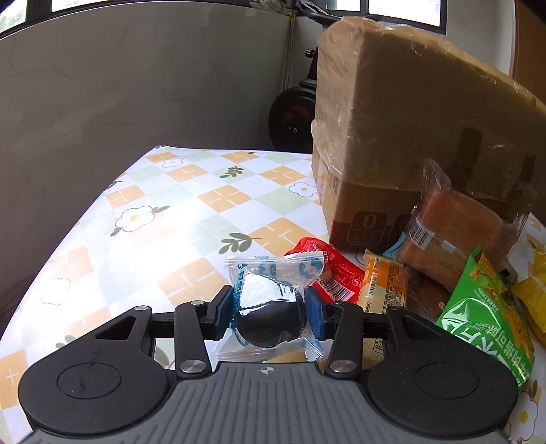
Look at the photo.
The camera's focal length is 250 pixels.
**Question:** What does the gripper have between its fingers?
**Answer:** A dark, round item in clear plastic

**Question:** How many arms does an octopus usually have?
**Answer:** An octopus usually has eight arms.

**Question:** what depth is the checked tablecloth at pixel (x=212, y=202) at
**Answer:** 34.9 centimeters.

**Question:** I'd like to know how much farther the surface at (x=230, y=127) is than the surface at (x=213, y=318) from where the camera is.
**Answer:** 122.1 centimeters.

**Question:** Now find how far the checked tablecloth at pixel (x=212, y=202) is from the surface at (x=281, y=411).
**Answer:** 32.4 centimeters.

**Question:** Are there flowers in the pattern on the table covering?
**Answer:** Yes, there are white flowers printed on it.

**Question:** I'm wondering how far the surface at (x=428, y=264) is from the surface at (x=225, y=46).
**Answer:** 131.8 centimeters.

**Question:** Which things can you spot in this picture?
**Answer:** I can see a black gripper, a large brown cardboard box, several packaged items in red, yellow, brown and green, a clear plastic package with something dark inside, a floral checked table covering and a grey partition.

